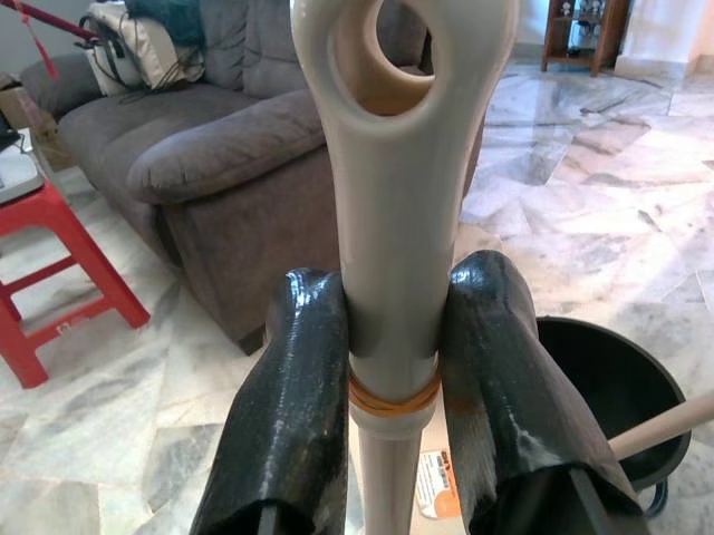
* **the spot at (x=343, y=343)/the spot at (x=562, y=308) farther from lens:** spot at (x=562, y=308)
* **the spot at (x=165, y=230) depth from viewpoint (mm):** 971
* **the spot at (x=642, y=373)/the spot at (x=46, y=382) farther from lens:** spot at (x=46, y=382)
* **camera depth of the spot at (x=133, y=22) (mm):** 1476
* **distance between the spot at (x=165, y=230) and the spot at (x=562, y=308) (mm):** 930
* **camera-to-spot at (x=542, y=251) distance (mm):** 1283
* **Euclidean distance the spot at (x=542, y=251) to the spot at (x=133, y=22) (mm):** 1459
